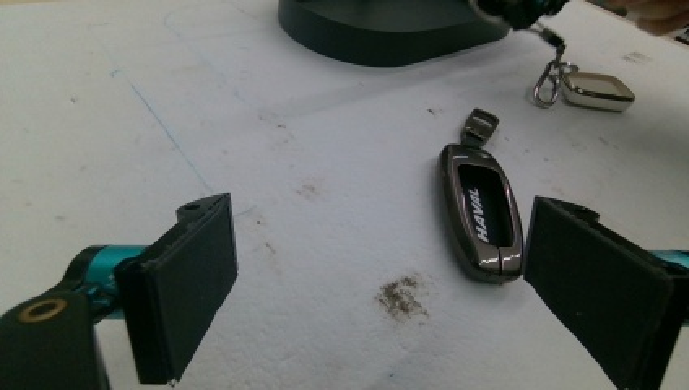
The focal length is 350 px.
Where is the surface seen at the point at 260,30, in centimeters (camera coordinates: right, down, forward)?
(-7.2, -14.3, 30.3)

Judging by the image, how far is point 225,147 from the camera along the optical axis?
0.202m

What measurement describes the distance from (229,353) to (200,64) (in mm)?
205

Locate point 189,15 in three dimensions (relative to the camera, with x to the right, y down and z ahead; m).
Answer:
(-0.132, -0.153, 0.298)

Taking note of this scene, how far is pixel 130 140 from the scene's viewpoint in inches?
7.56

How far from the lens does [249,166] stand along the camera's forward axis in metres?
0.195

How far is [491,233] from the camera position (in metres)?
0.180

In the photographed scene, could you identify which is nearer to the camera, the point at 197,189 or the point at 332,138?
the point at 197,189

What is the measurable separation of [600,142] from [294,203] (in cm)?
25.4

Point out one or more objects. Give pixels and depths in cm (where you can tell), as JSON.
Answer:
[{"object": "white mat", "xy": [268, 122], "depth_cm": 22.2}, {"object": "black tray", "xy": [382, 31]}, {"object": "dark key fob", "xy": [481, 213], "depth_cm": 18.9}]

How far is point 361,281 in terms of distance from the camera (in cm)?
16.0

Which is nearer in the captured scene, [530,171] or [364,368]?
[364,368]

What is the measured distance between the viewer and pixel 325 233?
174mm

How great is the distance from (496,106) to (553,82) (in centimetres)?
8.9

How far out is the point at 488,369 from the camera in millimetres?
143

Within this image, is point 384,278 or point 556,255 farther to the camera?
point 384,278

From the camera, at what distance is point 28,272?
137 mm

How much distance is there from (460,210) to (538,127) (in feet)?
0.481
